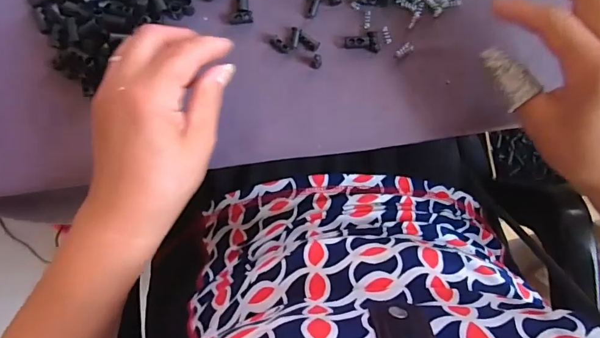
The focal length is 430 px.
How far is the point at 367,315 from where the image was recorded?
229 millimetres

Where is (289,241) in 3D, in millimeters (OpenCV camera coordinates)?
(-9, 58, 347)

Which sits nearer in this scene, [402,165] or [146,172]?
[146,172]

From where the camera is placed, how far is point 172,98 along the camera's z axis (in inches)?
9.62

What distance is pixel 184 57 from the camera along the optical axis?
10.08 inches

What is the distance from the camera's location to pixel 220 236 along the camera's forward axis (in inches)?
15.07

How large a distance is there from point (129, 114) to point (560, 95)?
250mm

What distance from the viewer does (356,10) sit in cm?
33.0

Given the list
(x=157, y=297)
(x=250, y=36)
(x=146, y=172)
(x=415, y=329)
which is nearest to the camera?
(x=415, y=329)

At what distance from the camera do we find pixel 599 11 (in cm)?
23.9

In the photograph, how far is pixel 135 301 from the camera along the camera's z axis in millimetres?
398

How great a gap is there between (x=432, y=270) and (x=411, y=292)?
28mm

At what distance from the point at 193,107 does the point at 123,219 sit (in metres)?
0.08

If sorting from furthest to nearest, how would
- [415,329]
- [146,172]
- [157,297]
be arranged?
[157,297] → [146,172] → [415,329]

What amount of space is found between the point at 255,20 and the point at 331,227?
17.6cm

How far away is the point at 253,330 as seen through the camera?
0.22 meters

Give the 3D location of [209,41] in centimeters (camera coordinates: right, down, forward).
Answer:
(-5.9, -8.3, 27.5)

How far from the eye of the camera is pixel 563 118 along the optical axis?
253 millimetres

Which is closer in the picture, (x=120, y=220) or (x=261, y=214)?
(x=120, y=220)

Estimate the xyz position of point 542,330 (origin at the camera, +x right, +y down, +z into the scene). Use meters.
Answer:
(0.124, 0.082, 0.217)

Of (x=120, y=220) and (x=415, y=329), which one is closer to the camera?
(x=415, y=329)

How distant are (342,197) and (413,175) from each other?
7.6cm

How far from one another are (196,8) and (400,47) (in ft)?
0.53
